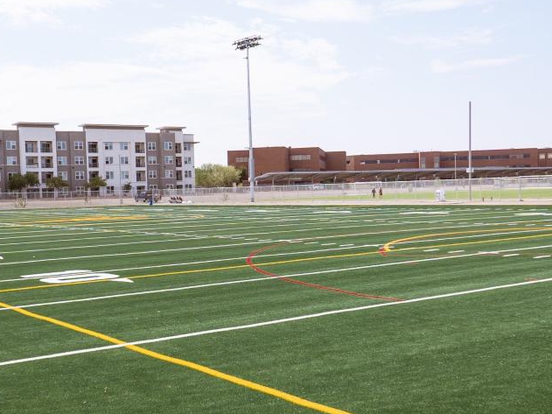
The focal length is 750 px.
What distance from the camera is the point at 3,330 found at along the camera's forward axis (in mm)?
9748

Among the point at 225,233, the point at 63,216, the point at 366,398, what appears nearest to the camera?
the point at 366,398

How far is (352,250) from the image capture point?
19712 mm

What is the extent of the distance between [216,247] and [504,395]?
15.5 meters

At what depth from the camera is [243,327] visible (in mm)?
9727

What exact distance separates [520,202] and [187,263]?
35786 millimetres

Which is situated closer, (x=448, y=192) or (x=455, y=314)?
(x=455, y=314)

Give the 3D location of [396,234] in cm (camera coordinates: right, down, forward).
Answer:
(392, 90, 2499)

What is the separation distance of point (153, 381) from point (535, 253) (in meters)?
12.9

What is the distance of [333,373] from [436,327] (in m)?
2.52

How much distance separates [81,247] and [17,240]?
449 cm

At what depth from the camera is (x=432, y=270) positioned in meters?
15.2

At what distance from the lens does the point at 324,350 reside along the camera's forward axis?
8.40 meters

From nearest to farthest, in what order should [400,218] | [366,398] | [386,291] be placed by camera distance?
1. [366,398]
2. [386,291]
3. [400,218]

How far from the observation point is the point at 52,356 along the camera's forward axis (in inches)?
327

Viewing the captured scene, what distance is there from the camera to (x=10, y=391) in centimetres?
686

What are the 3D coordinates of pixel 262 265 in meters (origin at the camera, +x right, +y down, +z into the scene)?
(-0.32, 1.32, 16.76)

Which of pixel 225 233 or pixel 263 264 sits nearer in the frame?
pixel 263 264

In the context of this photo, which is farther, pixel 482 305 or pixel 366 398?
pixel 482 305

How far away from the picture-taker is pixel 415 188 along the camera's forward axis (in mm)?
63953

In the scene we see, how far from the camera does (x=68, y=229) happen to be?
3214 cm

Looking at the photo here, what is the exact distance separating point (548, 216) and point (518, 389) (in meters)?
27.6

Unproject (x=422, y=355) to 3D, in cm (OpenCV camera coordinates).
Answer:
(154, 158, 809)
